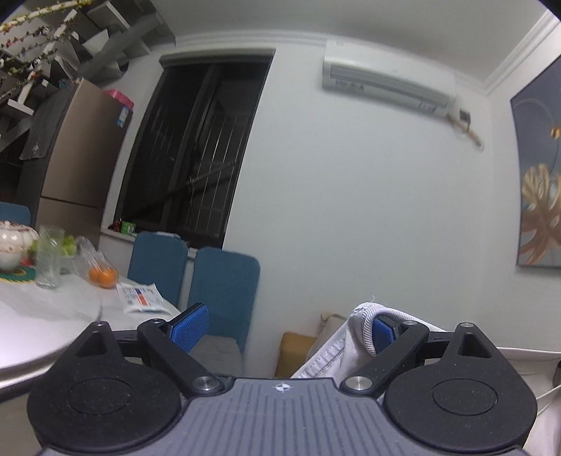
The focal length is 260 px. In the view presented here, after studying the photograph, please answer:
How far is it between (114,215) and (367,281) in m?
1.689

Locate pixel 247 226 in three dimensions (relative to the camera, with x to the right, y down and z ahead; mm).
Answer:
(-190, -101, 1371)

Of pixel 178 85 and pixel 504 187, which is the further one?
pixel 178 85

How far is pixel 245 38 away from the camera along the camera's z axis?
138.2 centimetres

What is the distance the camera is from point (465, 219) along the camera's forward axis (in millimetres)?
1224

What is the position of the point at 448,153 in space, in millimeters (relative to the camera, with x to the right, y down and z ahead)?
(970, -541, 1252)

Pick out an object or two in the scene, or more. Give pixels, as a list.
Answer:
- dark barred window [196, 147]

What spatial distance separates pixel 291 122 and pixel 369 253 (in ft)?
2.721

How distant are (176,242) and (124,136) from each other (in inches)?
36.88

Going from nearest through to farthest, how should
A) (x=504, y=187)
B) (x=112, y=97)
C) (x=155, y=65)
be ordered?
(x=504, y=187) < (x=112, y=97) < (x=155, y=65)

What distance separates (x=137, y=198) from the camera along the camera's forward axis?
1.558 m

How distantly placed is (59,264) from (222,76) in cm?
161.4

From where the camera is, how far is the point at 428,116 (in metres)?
1.272

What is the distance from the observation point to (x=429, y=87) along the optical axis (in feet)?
3.523

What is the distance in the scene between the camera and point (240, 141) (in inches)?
57.15

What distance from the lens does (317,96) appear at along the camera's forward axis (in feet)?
4.417

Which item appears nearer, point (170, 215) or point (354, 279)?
point (354, 279)

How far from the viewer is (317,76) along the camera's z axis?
4.421 feet
